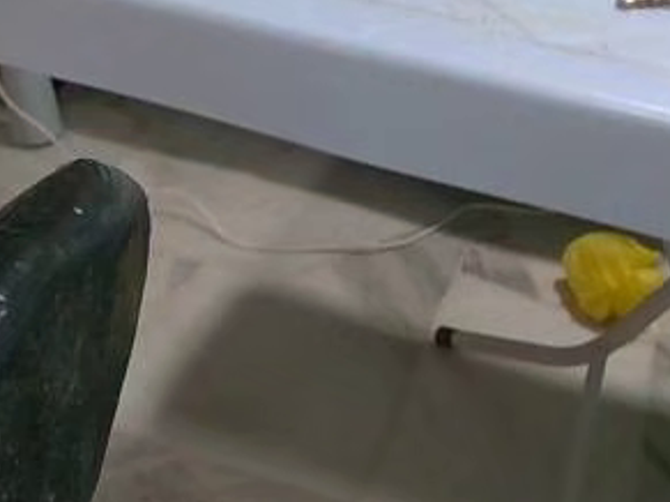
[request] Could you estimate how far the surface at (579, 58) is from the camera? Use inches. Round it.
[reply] 11 inches
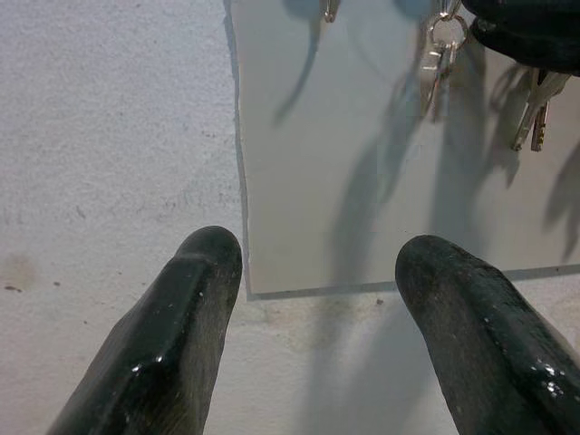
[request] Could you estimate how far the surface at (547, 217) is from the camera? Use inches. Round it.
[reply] 10 inches
